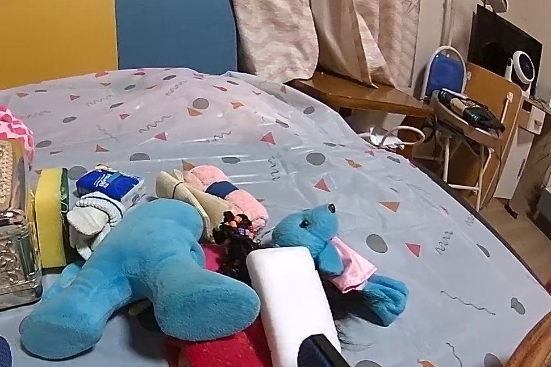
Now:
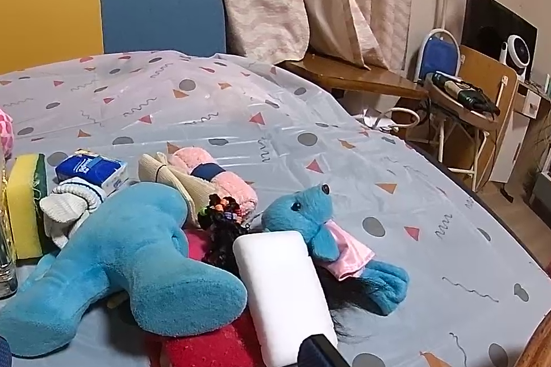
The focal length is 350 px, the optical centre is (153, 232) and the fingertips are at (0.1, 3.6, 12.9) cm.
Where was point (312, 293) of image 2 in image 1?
[318, 304]
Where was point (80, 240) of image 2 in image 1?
[104, 251]
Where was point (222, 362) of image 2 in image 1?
[236, 365]
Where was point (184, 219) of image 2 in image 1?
[200, 234]
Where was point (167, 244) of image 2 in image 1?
[187, 256]
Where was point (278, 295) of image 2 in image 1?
[287, 304]
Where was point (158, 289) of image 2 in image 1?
[181, 297]
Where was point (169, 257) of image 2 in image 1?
[189, 268]
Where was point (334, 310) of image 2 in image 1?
[338, 320]
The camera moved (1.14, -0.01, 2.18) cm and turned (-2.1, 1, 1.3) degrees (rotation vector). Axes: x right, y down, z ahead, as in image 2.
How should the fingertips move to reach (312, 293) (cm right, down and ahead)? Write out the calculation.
In image 1: (318, 304)
Lens distortion: too large to triangulate
Estimated depth ≈ 22.3 cm
Right of the camera ≈ 11.0 cm
Down from the camera ≈ 4.3 cm
From the fingertips = (right, down, depth) - fingertips = (11.0, 4.3, 22.3) - (0.1, 3.6, 12.9) = (10.9, 0.7, 9.4) cm
Is that point where the fingertips would close? no
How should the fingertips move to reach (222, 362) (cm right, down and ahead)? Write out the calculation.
In image 1: (236, 365)
Lens distortion: too large to triangulate
Estimated depth ≈ 20.8 cm
Right of the camera ≈ 4.4 cm
Down from the camera ≈ 8.3 cm
From the fingertips = (right, down, depth) - fingertips = (4.4, 8.3, 20.8) - (0.1, 3.6, 12.9) = (4.3, 4.7, 7.9) cm
Is that point where the fingertips would close? no
